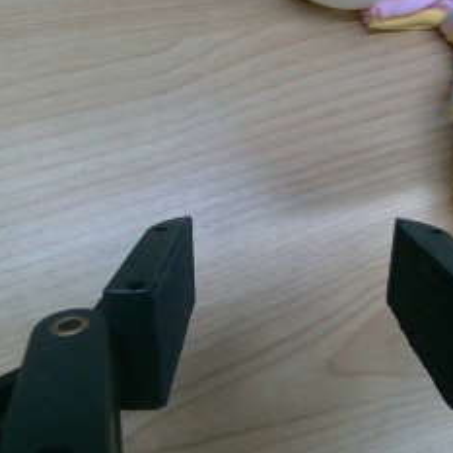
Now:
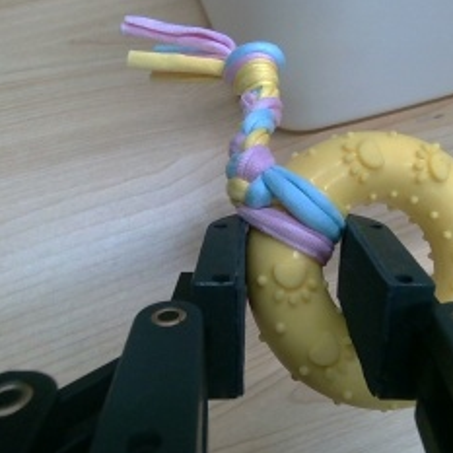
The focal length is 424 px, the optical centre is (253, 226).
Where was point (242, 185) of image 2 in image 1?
moved
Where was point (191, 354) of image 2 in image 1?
on the gripper
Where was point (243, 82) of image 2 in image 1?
moved
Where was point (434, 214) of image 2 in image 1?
moved
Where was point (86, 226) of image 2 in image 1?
[47, 116]
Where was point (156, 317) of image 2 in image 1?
on the gripper
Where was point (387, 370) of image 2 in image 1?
on the gripper
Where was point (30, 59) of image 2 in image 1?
out of view
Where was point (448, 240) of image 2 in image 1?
moved
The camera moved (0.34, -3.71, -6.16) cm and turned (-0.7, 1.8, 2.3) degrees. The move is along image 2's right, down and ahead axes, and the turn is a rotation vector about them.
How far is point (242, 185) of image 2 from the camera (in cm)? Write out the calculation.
Match in image 1: it moved, so can't triangulate
Depth by eye ≈ 9.9 cm
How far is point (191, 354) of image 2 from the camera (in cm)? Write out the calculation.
Match in image 1: it moves with the camera, so can't triangulate
Depth by eye ≈ 6.3 cm
